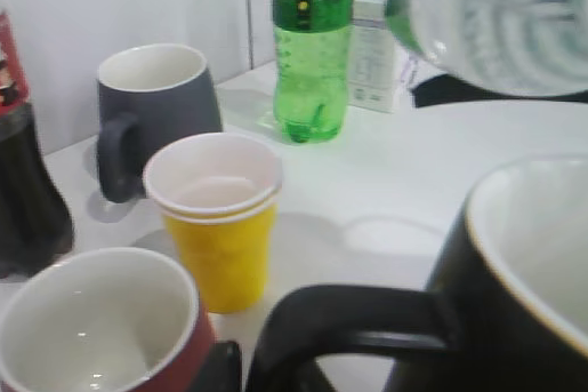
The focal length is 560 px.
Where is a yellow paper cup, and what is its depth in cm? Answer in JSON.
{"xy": [217, 223], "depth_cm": 26.9}
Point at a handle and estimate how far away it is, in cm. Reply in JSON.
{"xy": [337, 344], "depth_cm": 8.8}
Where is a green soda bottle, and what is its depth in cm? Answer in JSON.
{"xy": [313, 53], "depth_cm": 40.7}
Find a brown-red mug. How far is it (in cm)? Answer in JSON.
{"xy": [98, 378], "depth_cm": 26.9}
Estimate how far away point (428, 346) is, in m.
0.09
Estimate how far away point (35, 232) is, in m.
0.34
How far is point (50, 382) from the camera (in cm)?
24.0
